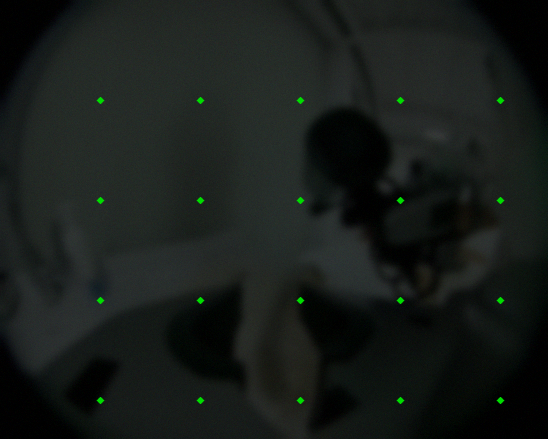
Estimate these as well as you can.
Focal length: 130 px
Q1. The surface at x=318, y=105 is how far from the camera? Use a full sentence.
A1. From the look of it, the surface at x=318, y=105 is 31.3 inches from the camera.

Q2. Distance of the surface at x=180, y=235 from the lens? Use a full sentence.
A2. The surface at x=180, y=235 has a depth from the camera of 15.6 inches.

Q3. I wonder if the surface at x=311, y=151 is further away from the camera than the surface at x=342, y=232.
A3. No.

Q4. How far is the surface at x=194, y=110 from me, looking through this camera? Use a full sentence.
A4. From the lens, the surface at x=194, y=110 is about 12.2 inches away.

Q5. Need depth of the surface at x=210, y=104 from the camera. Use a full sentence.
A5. In camera coordinates, the surface at x=210, y=104 has a depth of 13.3 inches.

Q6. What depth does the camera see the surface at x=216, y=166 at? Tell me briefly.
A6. The surface at x=216, y=166 sits 17.0 inches from the camera.

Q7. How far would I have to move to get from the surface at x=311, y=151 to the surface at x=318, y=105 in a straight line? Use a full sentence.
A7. The straight-line distance between the surface at x=311, y=151 and the surface at x=318, y=105 is 44.9 inches.

